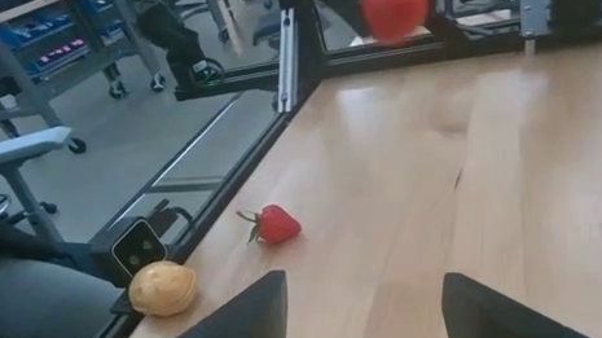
If the tan toy potato at (163, 288) slides right in the image, does the sideways gap between it and the red strawberry at (277, 227) get smaller? Answer: Yes.
If I put my fingers on the right side of the tan toy potato at (163, 288), from the camera's view, are they between the tan toy potato at (163, 288) and the red strawberry at (277, 227)? Answer: Yes.
If the picture were flipped upside down, would the tan toy potato at (163, 288) be above the red strawberry at (277, 227)? Answer: Yes.
